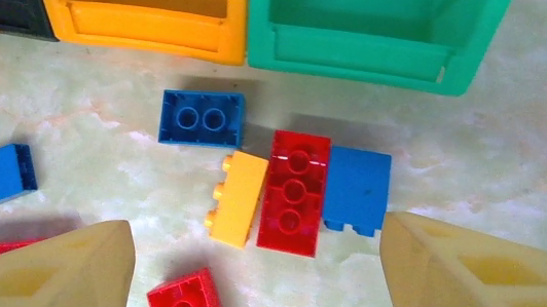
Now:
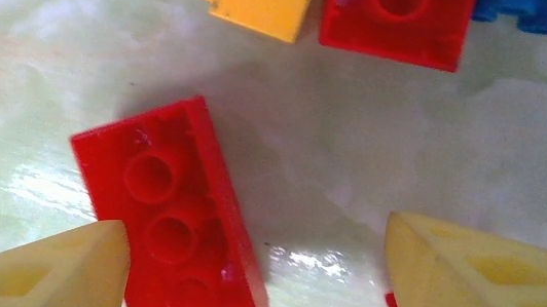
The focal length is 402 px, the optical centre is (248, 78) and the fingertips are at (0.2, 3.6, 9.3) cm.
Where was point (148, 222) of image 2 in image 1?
out of view
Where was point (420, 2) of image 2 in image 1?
[297, 225]
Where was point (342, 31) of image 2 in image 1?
[265, 240]
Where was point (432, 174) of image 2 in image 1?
[325, 306]
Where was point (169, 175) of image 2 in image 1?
out of view
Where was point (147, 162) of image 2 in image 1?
[181, 305]
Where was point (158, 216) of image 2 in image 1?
out of view
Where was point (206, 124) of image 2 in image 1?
[208, 284]
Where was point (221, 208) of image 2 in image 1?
out of view
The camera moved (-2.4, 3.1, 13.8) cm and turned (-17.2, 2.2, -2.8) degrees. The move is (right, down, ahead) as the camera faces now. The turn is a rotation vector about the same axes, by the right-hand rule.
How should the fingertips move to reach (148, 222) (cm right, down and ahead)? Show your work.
Same point in image 1: out of view, so can't triangulate
Estimated depth ≈ 9.8 cm
Right of the camera = (x - centre x) × depth / focal length = (148 - 248) × 9.8 / 402 = -2.4 cm
Down from the camera = (y - centre y) × depth / focal length = (222 - 78) × 9.8 / 402 = 3.5 cm
From the fingertips = (right, down, depth) - fingertips = (-2.4, 3.5, 9.8) - (0.2, 3.6, 9.3) = (-2.6, -0.1, 0.5) cm
If I closed now, would that point be between the fingertips? maybe
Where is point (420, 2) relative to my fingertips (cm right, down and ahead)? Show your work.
Same point in image 1: (297, 225)
Lens distortion: small
With the camera's turn undone = (297, 225) rotated by (17.2, -2.2, 2.8) degrees = (275, 100)
Parallax in x = 275 - 420 = -145 px
Pixels from centre = 275 - 248 = 27 px
Depth = (focal length × move right - pixels from centre × move ahead) / parallax = (402 × (-2.4) - 27 × 13.8) / (-145) = (-964.8 - 372.6) / (-145) = -1337.4 / (-145) = 9.2 cm
Right of the camera = (x - centre x) × depth / focal length = (420 - 248) × 9.2 / 402 = 3.9 cm
Down from the camera = (y - centre y) × depth / focal length = (2 - 78) × 9.2 / 402 = -1.7 cm
From the fingertips = (right, down, depth) - fingertips = (3.9, -1.7, 9.2) - (0.2, 3.6, 9.3) = (3.7, -5.3, -0.1) cm
If I closed now, would that point be between the fingertips? no
